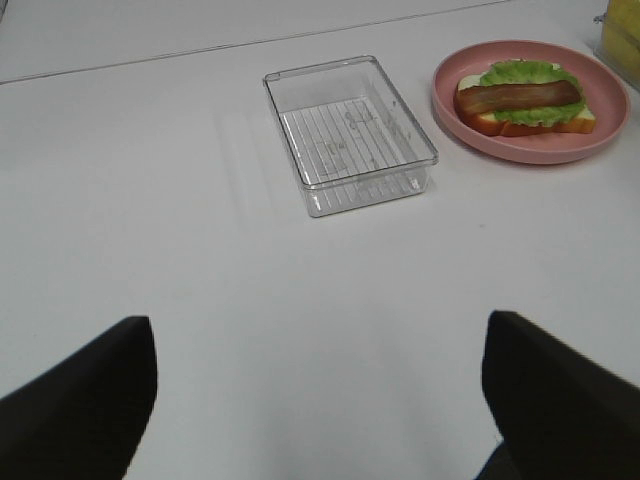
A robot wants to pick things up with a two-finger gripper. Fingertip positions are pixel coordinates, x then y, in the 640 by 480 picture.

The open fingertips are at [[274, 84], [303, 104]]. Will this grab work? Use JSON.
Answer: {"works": true}

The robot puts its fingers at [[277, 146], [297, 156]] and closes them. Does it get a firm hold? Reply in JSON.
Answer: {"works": false, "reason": "finger_hits_object"}

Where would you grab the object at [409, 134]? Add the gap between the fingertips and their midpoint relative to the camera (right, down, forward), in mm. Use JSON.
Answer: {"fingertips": [[275, 154], [300, 148]], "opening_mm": 27, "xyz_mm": [-33, -70, 522]}

